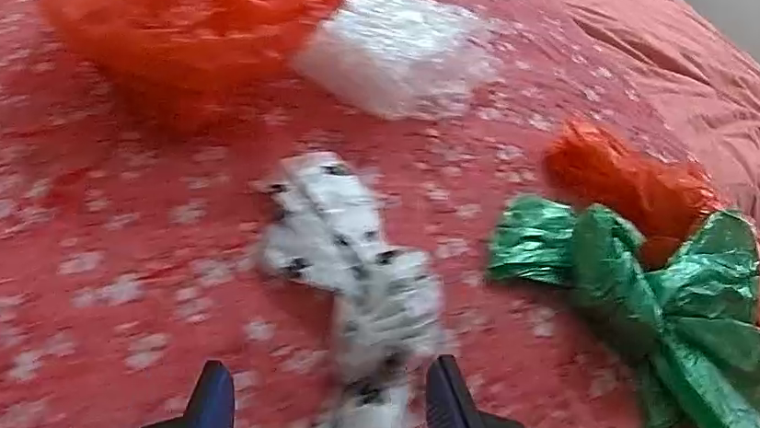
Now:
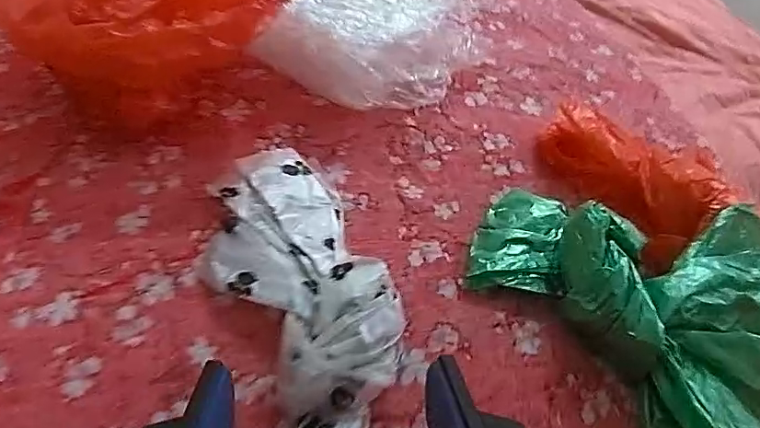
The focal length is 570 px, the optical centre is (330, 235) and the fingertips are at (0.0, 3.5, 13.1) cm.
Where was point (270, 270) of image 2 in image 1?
[320, 257]
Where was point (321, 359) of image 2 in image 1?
[374, 332]
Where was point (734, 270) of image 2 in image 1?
[721, 266]
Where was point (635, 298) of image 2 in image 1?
[636, 287]
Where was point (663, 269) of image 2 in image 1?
[659, 265]
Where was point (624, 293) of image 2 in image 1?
[626, 282]
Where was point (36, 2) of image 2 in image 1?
[93, 5]
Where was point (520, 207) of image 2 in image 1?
[533, 209]
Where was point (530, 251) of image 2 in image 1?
[543, 247]
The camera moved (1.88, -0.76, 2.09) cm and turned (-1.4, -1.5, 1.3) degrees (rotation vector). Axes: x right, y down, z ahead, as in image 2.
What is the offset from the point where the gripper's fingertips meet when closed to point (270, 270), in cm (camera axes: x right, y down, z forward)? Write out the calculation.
In image 1: (320, 257)
Lens distortion: small
Without the rotation = (320, 257) rotated by (1.4, 1.5, -1.3) degrees = (335, 243)
Parallax in x = 335 - 270 = 65 px
Pixels from centre = 335 - 330 = 5 px
Depth = (focal length · move right - pixels from centre · move ahead) / parallax = (570 · 1.88 - 5 · 2.09) / 65 = (1071.6 - 10.45) / 65 = 1061.15 / 65 = 16.3 cm
Right of the camera = (x - centre x) · depth / focal length = (270 - 330) · 16.3 / 570 = -1.7 cm
Down from the camera = (y - centre y) · depth / focal length = (270 - 235) · 16.3 / 570 = 1.0 cm
From the fingertips = (right, down, depth) - fingertips = (-1.7, 1.0, 16.3) - (0.0, 3.5, 13.1) = (-1.7, -2.5, 3.2) cm
Would the fingertips close on that exact spot? no
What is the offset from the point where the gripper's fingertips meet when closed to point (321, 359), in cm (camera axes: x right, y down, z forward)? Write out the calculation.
In image 1: (374, 332)
Lens distortion: small
Without the rotation = (374, 332) rotated by (1.4, 1.5, -1.3) degrees = (391, 317)
Parallax in x = 391 - 321 = 70 px
Pixels from centre = 391 - 330 = 61 px
Depth = (focal length · move right - pixels from centre · move ahead) / parallax = (570 · 1.88 - 61 · 2.09) / 70 = (1071.6 - 127.49) / 70 = 944.11 / 70 = 13.5 cm
Right of the camera = (x - centre x) · depth / focal length = (321 - 330) · 13.5 / 570 = -0.2 cm
Down from the camera = (y - centre y) · depth / focal length = (359 - 235) · 13.5 / 570 = 2.9 cm
From the fingertips = (right, down, depth) - fingertips = (-0.2, 2.9, 13.5) - (0.0, 3.5, 13.1) = (-0.2, -0.6, 0.4) cm
Would the fingertips close on that exact spot? maybe
